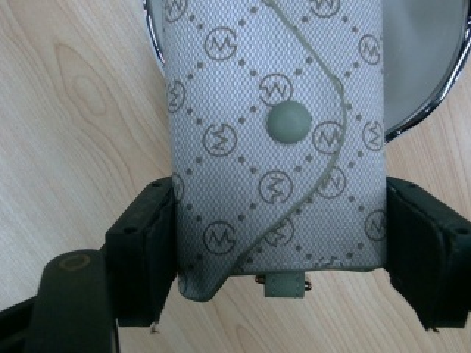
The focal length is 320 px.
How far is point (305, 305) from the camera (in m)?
0.24
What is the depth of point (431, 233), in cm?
6.9
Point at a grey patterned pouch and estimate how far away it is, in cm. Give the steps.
Location: (275, 140)
Edges: (172, 150), (382, 145)
Size in pixels = √((382 - 172)² + (150 - 145)²) = 210 px
Actual size ≈ 5.4 cm
Depth = focal length × actual size / size in pixels = 320 × 5.4 / 210 = 8.2 cm
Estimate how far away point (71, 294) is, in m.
0.06
